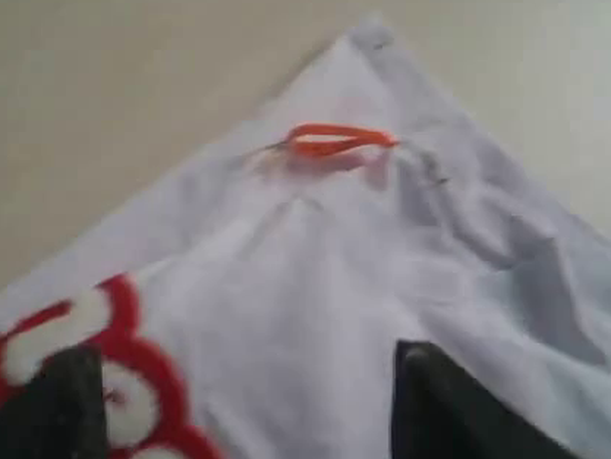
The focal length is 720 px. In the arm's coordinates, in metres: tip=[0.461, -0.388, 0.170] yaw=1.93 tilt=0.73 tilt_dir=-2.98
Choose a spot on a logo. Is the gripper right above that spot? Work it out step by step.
Logo: pixel (158, 449)
Spot straight below the gripper: (160, 441)
Gap right in the picture ≈ 0.000 m
Gap up in the picture ≈ -0.003 m
Picture right, in the arm's axes = (cos(yaw), sin(yaw)) = (cos(1.93), sin(1.93)) = (-0.352, 0.936)
Picture up, in the arm's axes = (-sin(yaw), cos(yaw)) = (-0.936, -0.352)
Move = gap right × picture right + gap up × picture up = 0.000 × (-0.352, 0.936) + (-0.003) × (-0.936, -0.352) = (0.003, 0.001) m
Target = tip + move = (0.461, -0.388) + (0.003, 0.001) = (0.464, -0.387) m
Length of the move = √(0.003² + 0.001²) = 0.003 m
Lined up (within 0.02 m)? 0.003 < 0.02, so yes
